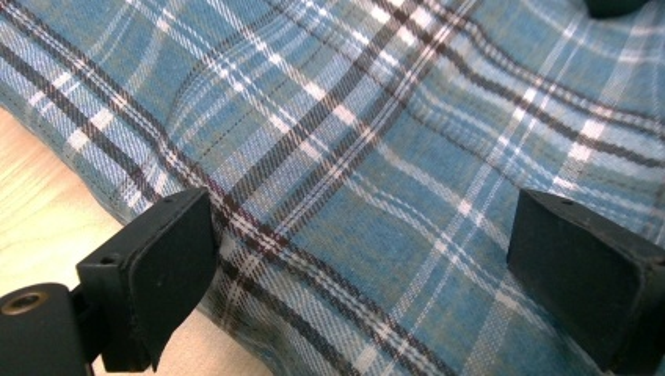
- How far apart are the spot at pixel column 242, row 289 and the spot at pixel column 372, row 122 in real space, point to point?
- ~61 mm
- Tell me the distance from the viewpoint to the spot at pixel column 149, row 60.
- Somewhere near 108 mm.
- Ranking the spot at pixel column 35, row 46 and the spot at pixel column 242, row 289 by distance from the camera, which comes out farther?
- It would be the spot at pixel column 35, row 46.
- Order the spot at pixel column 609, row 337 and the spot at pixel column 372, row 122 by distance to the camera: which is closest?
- I'd say the spot at pixel column 609, row 337.
